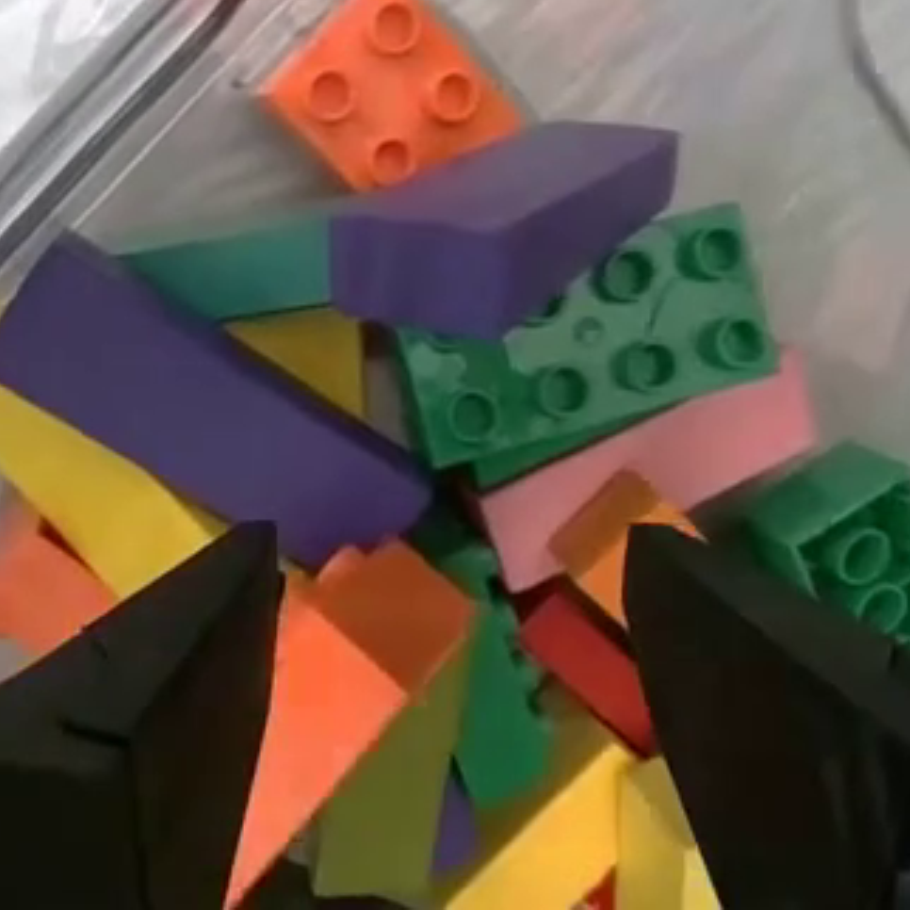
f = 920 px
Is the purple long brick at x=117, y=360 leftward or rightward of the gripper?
left

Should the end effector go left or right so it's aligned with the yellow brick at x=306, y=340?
left

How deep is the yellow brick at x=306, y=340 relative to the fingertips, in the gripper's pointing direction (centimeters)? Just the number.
6

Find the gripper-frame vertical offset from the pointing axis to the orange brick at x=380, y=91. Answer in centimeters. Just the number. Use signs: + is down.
-5

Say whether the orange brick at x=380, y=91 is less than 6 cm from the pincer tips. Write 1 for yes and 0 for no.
0

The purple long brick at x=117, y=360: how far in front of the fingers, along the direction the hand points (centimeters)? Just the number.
4

